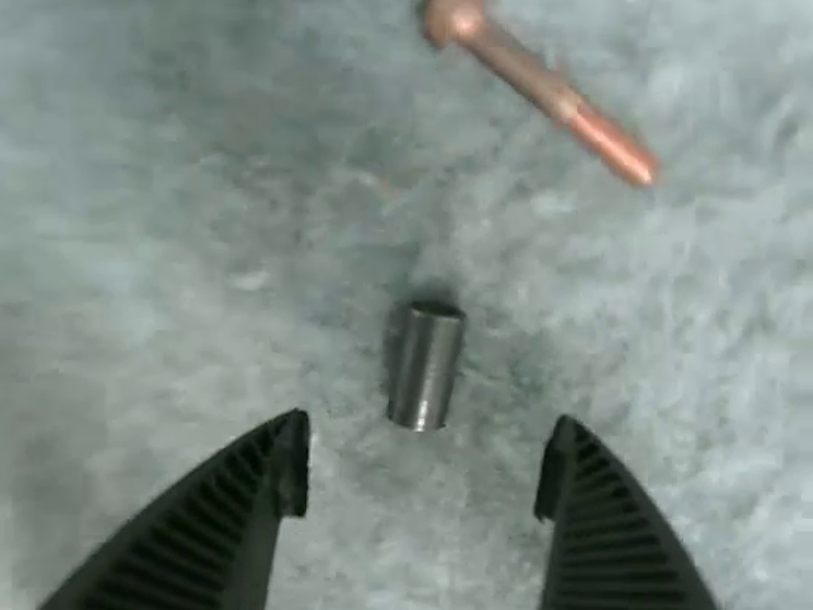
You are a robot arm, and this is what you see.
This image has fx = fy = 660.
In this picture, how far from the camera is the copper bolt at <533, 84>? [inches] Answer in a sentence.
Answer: The estimated depth of the copper bolt at <533, 84> from the camera is 6.7 inches.
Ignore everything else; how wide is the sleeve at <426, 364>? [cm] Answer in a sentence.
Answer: Width-wise, the sleeve at <426, 364> comes in at 1.6 centimetres.
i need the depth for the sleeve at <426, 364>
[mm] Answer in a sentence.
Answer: The sleeve at <426, 364> has a depth from the camera of 176 millimetres.
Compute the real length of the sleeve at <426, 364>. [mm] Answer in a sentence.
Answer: Lengthwise, the sleeve at <426, 364> comes in at around 36 millimetres.
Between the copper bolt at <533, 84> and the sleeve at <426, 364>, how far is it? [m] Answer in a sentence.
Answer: The sleeve at <426, 364> and the copper bolt at <533, 84> sit about 0.077 metres from each other.
